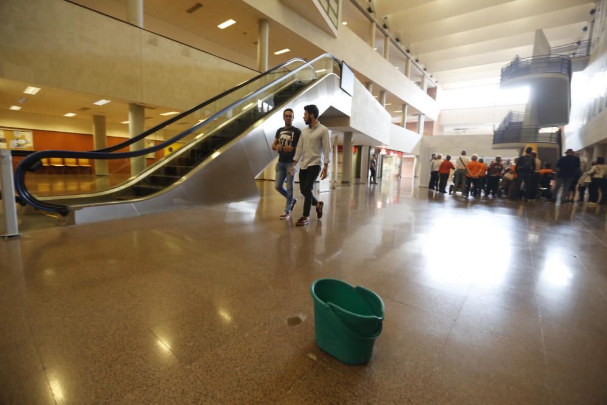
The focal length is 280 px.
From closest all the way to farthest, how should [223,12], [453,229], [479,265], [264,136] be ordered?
[479,265], [453,229], [264,136], [223,12]

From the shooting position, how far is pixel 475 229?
4.47 meters

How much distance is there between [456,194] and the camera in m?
11.7

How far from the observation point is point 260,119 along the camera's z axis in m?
7.23

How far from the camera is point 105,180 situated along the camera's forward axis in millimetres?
5422

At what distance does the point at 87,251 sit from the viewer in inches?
111

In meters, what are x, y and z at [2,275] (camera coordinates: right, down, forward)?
(-2.36, 0.57, 2.19)

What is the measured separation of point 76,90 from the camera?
816cm

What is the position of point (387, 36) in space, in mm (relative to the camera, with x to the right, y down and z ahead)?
(6668, -13192, 22109)

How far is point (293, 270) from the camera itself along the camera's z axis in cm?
247

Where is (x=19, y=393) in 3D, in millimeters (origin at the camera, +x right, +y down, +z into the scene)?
(-1118, 752, 1096)

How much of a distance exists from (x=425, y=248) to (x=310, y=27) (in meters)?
14.3

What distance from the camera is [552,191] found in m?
10.5

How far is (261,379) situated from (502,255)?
10.1 feet

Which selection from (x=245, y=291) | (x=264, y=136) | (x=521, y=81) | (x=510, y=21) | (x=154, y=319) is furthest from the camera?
(x=510, y=21)

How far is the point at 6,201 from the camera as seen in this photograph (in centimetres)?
315

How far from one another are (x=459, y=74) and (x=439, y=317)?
127 feet

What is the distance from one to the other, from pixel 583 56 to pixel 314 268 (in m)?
26.5

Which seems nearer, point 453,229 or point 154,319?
point 154,319

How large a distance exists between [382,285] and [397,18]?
26.4 m

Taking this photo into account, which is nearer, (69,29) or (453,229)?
(453,229)

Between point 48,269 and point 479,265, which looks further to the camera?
point 479,265

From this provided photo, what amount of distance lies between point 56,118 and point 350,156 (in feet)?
59.9
